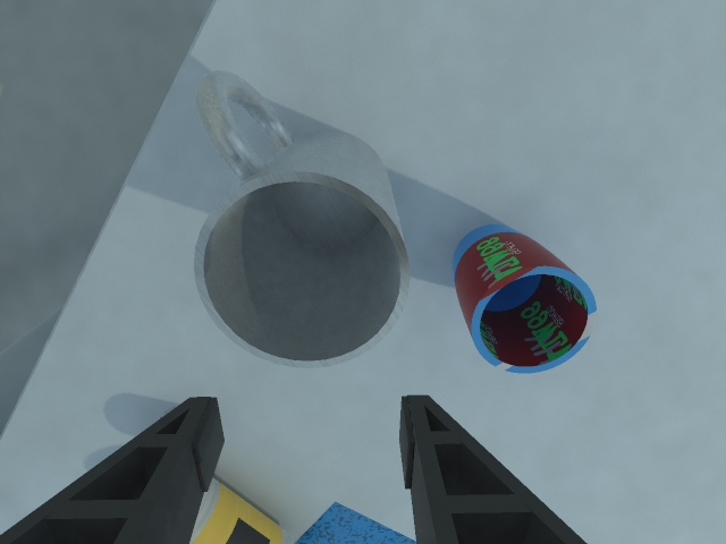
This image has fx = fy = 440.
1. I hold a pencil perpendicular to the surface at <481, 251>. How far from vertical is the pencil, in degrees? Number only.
87
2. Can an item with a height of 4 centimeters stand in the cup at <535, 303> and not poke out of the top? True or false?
true
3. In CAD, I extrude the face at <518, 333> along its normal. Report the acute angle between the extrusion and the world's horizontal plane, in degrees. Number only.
2
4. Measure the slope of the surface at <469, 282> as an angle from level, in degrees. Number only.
89
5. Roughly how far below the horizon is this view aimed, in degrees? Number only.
66
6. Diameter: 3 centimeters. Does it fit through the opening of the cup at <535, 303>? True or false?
true
